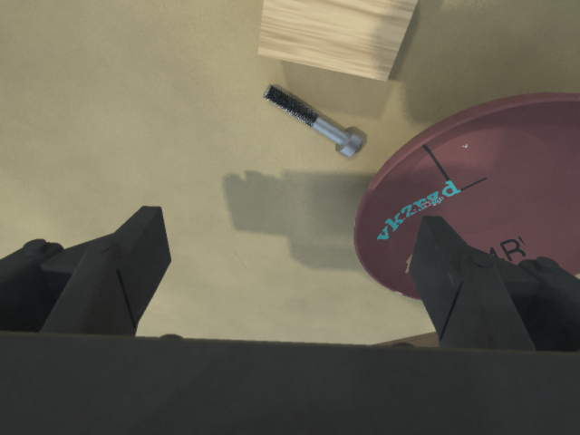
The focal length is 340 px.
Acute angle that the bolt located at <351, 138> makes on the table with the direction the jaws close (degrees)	32
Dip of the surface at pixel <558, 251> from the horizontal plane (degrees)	52
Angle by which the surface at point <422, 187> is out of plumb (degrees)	90
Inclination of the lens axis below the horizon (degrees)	45
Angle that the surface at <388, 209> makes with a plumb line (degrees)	57
